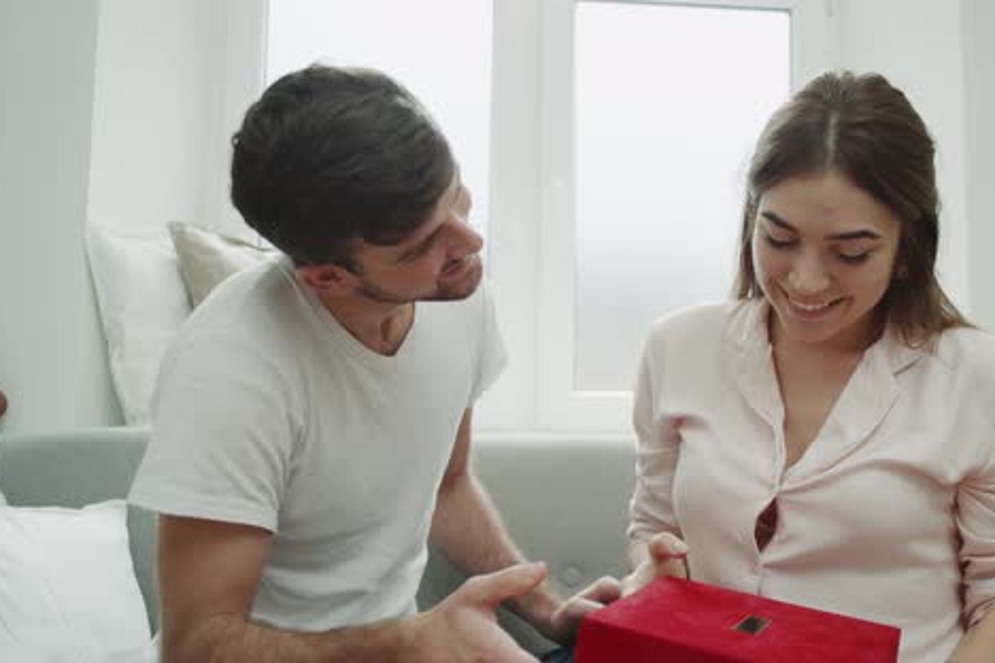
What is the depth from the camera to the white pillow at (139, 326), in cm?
162.9
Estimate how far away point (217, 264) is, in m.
1.725
